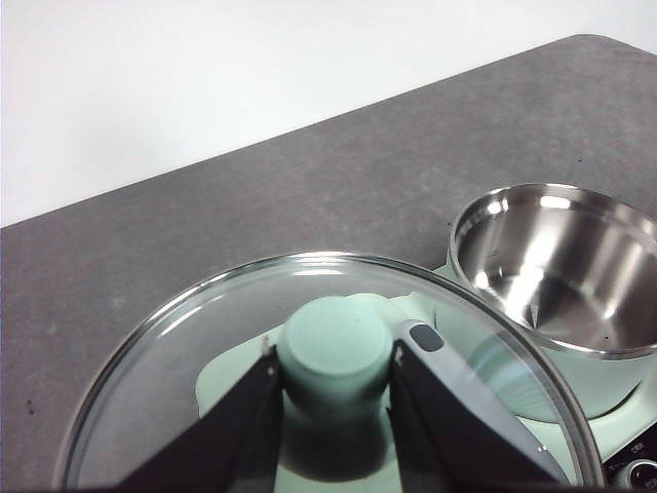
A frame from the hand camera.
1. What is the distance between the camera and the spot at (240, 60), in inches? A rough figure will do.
24
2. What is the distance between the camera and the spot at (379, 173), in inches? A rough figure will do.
24
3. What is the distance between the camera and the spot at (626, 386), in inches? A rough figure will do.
12
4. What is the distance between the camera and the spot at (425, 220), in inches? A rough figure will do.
22
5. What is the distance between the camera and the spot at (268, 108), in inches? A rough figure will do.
26
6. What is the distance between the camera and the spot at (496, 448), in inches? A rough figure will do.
3
